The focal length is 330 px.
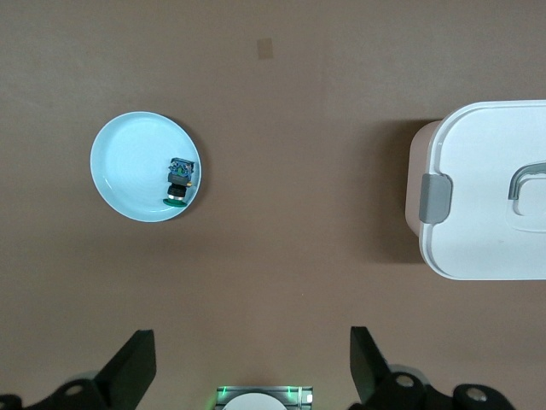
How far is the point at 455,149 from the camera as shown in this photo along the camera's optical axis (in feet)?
1.326

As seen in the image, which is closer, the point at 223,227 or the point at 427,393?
the point at 427,393

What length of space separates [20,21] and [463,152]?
678 mm

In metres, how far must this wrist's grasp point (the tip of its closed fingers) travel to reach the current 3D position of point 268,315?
0.495

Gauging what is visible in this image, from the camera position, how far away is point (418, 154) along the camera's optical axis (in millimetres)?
475

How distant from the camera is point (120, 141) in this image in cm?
55.8

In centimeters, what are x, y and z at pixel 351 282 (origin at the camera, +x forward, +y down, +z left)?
(61.9, 13.8, -14.3)

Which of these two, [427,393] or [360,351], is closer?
[427,393]

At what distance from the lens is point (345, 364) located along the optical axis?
663mm

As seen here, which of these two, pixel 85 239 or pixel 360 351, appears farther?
pixel 85 239

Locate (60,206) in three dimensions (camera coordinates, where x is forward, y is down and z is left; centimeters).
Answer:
(58.8, -0.4, 38.7)

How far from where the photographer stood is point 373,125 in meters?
0.548

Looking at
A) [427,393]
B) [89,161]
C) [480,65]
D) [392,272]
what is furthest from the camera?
[392,272]

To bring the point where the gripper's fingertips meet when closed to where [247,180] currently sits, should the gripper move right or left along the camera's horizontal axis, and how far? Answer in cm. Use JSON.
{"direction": "left", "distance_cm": 3.8}

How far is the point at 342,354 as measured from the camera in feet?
2.160

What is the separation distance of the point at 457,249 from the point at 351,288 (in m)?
0.230

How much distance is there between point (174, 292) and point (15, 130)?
15.37 inches

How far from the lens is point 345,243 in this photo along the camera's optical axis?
0.599 m

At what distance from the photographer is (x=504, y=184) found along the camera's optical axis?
418 millimetres

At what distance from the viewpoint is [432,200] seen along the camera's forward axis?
16.49 inches

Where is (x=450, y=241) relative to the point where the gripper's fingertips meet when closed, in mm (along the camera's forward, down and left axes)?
(270, -19, -242)

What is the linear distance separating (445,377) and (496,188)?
17.81 inches

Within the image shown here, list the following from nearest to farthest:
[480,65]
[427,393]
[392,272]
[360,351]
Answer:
1. [427,393]
2. [360,351]
3. [480,65]
4. [392,272]

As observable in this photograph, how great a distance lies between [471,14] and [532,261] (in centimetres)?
37.8

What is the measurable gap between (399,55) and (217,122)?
0.311 m

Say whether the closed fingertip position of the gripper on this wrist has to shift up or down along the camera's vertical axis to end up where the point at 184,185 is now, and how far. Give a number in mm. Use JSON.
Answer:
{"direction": "up", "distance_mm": 100}

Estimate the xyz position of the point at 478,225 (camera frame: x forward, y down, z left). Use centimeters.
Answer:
(43.1, 2.3, -26.6)
